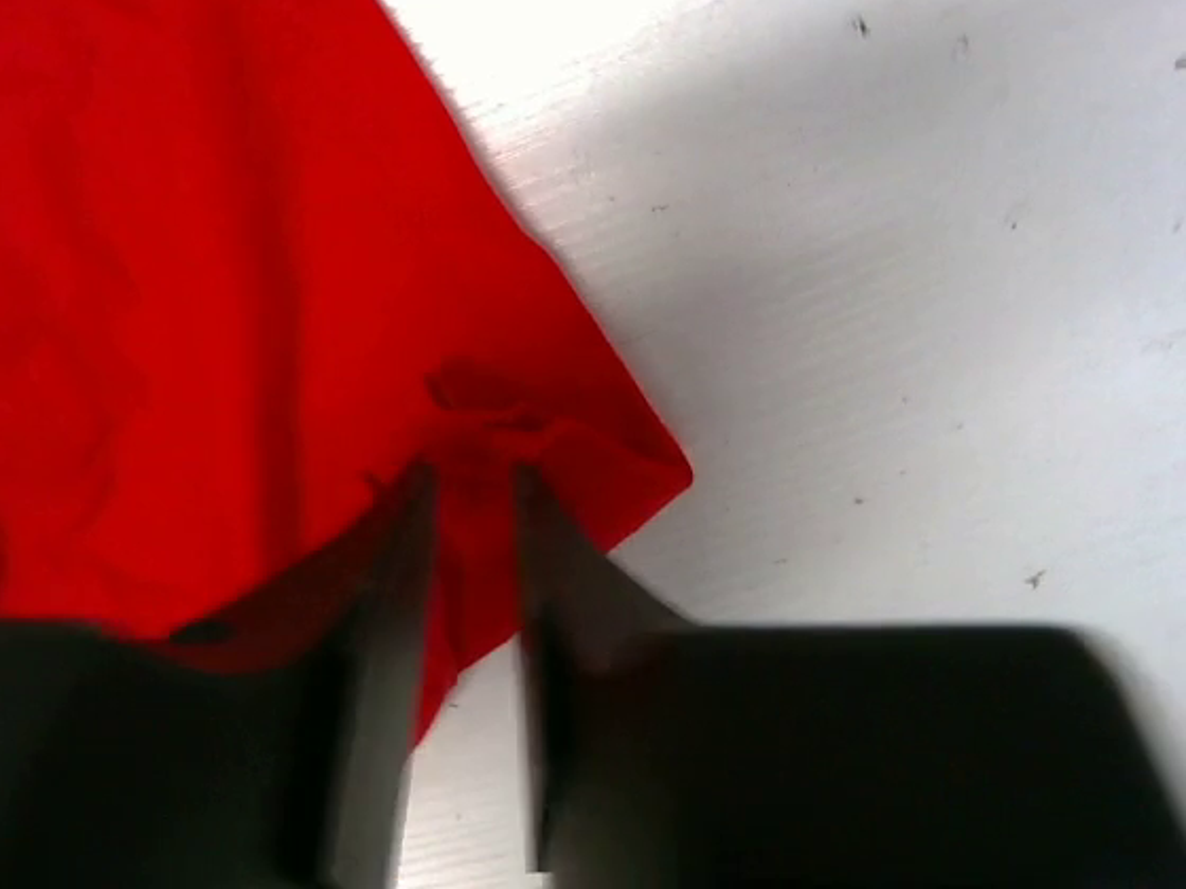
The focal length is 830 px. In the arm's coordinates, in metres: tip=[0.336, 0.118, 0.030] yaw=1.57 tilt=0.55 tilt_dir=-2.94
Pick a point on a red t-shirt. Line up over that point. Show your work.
Red t-shirt: at (181, 265)
Spot straight below the gripper: (488, 447)
Offset right in the picture: about -0.060 m
Offset up in the picture: about 0.034 m
Picture right, in the arm's axes = (cos(yaw), sin(yaw)) = (cos(1.57), sin(1.57)) = (0.001, 1.000)
Picture up, in the arm's axes = (-sin(yaw), cos(yaw)) = (-1.000, 0.001)
Move = offset right * picture right + offset up * picture up = -0.060 * (0.001, 1.000) + 0.034 * (-1.000, 0.001) = (-0.034, -0.060) m
New position = tip + move = (0.336, 0.118) + (-0.034, -0.060) = (0.302, 0.058) m
Length of the move = sqrt((-0.034)^2 + (-0.060)^2) = 0.069 m
Already lined up (within 0.02 m)? 0.069 >= 0.02, so no
